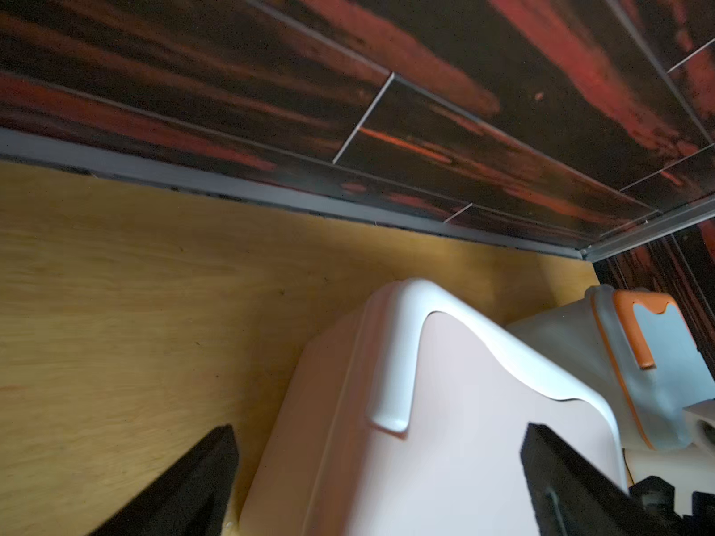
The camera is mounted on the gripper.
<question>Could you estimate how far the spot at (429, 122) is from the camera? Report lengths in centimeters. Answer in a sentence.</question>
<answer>The z-distance from the camera to the spot at (429, 122) is 26.6 centimeters.</answer>
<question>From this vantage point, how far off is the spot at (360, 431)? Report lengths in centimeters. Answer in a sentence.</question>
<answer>Relative to the camera, the spot at (360, 431) sits at a depth of 12.5 centimeters.</answer>
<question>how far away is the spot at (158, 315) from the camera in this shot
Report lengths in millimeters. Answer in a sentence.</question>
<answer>The estimated depth of the spot at (158, 315) from the camera is 233 millimeters.</answer>
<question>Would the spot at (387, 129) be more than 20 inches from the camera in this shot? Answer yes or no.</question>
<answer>No</answer>
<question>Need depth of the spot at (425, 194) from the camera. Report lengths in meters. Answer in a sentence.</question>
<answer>The spot at (425, 194) lies at roughly 0.376 meters from the camera.</answer>
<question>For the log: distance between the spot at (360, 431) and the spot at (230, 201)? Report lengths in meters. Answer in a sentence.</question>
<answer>Taking depth into account, the spot at (360, 431) and the spot at (230, 201) are 0.244 meters apart.</answer>
